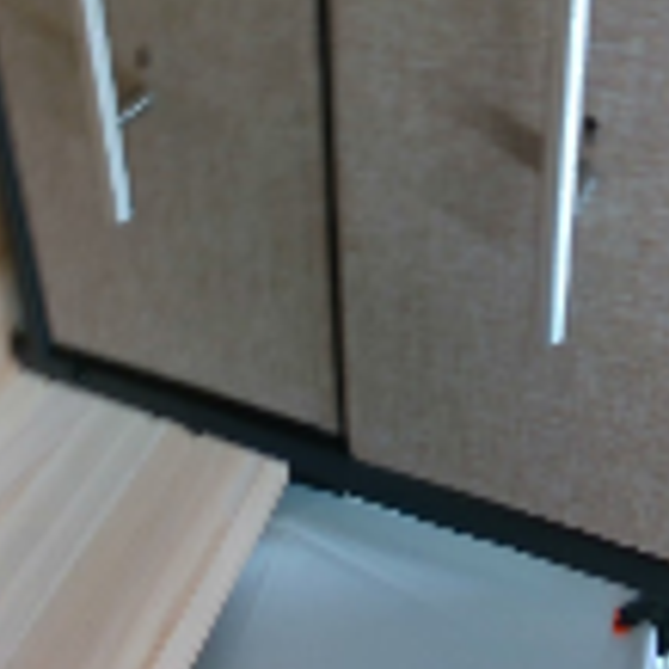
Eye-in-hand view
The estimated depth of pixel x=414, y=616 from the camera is 31.7 inches.
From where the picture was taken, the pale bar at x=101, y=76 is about 14.6 inches away.
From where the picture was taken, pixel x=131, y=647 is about 25.4 inches away.
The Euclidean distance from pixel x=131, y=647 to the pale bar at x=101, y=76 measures 15.9 inches.
